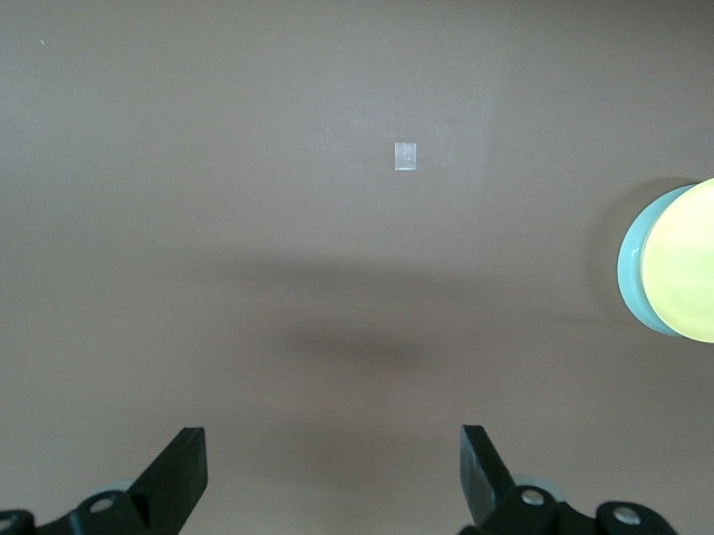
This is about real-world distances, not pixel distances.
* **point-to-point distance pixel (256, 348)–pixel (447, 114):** 35.5 centimetres
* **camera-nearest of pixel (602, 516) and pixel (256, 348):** pixel (602, 516)
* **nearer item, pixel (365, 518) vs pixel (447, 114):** pixel (447, 114)
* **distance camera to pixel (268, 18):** 46.5 centimetres
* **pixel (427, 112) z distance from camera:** 47.7 centimetres
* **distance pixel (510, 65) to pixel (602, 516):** 47.5 centimetres
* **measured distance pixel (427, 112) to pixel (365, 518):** 51.7 centimetres
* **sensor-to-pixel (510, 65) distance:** 46.5 centimetres
